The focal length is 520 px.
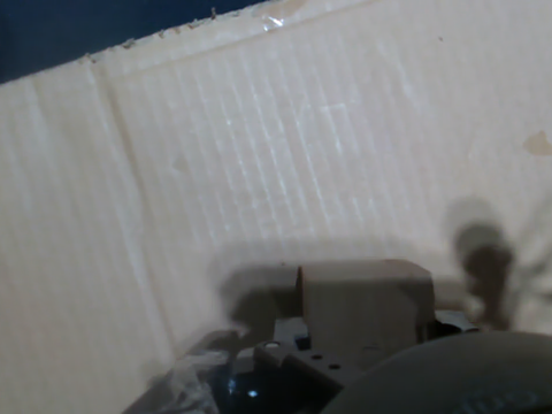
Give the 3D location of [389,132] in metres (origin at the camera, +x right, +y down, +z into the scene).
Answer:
(0.055, -0.036, 0.251)

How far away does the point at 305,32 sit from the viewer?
0.819ft

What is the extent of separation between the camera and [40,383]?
24.6 cm

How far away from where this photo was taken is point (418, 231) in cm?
25.2

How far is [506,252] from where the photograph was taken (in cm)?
25.3

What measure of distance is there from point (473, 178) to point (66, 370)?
8.45 inches

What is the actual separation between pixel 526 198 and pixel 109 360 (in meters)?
0.214

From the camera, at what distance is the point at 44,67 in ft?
0.807

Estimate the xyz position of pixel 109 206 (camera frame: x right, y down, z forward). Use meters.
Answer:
(-0.079, 0.000, 0.247)

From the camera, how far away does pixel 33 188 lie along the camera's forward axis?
24.4 cm

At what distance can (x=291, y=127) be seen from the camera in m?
0.250

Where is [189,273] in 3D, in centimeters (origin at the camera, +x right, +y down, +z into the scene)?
(-4.2, 3.2, 24.9)

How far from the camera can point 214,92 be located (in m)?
0.248

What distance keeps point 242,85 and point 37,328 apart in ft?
0.491

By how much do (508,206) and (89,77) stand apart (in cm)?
20.9

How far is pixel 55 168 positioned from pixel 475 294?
209mm

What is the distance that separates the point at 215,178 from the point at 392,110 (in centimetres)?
9.1

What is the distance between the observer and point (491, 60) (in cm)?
25.2
